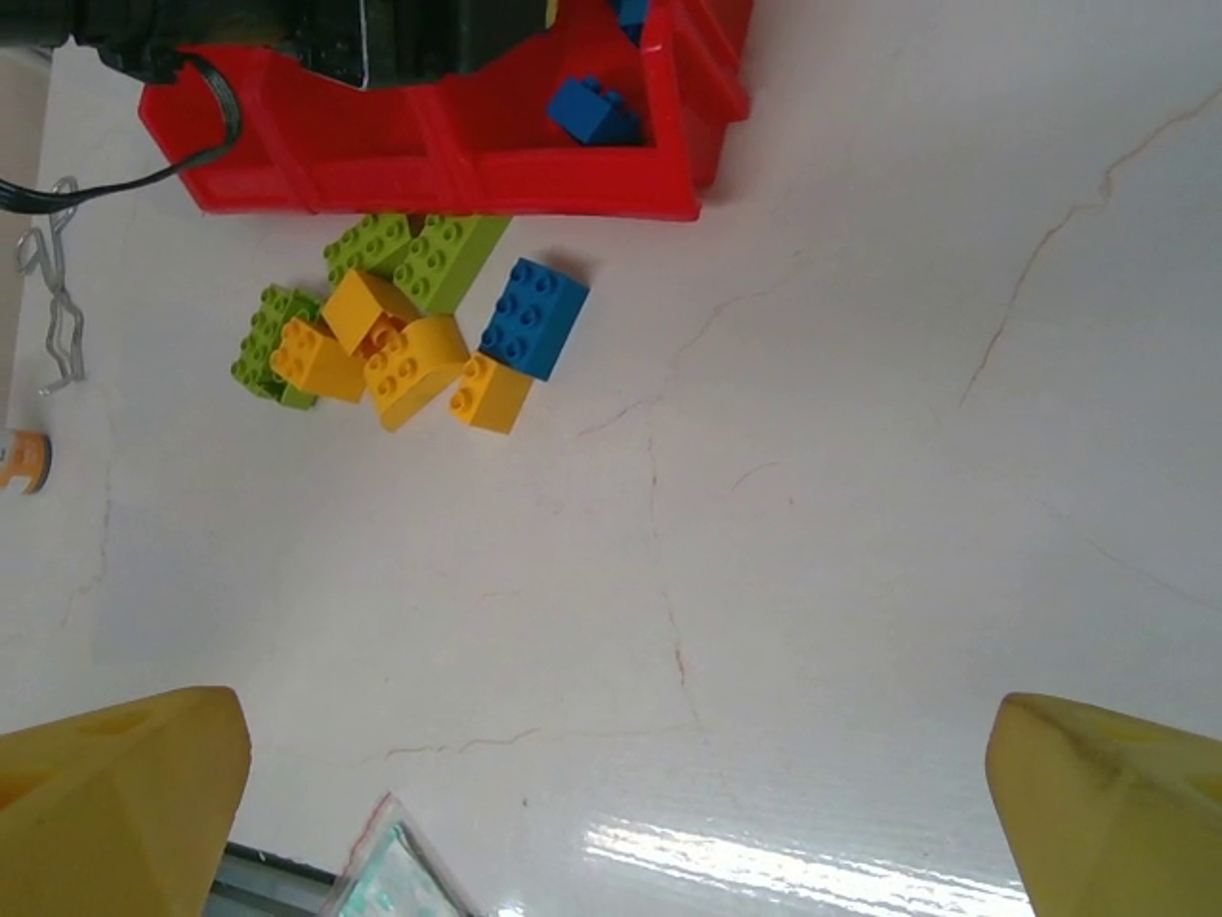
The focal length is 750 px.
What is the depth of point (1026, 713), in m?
0.09
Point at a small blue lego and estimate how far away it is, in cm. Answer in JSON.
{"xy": [596, 119], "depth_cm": 31.7}
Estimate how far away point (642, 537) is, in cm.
31.8
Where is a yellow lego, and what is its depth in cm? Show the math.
Position in the image: (489, 396)
Edge pixels: (474, 425), (503, 365)
Size in the image = √((503 - 474)² + (425 - 365)²) = 67 px
Actual size ≈ 3.1 cm
Distance = focal length · actual size / size in the image = 750 · 3.1 / 67 = 34.7 cm
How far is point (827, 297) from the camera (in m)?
0.29
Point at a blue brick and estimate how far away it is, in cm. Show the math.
Position in the image: (541, 304)
Edge pixels: (510, 367), (554, 272)
Size in the image = √((554 - 510)² + (367 - 272)²) = 105 px
Actual size ≈ 4.7 cm
Distance = focal length · actual size / size in the image = 750 · 4.7 / 105 = 33.6 cm
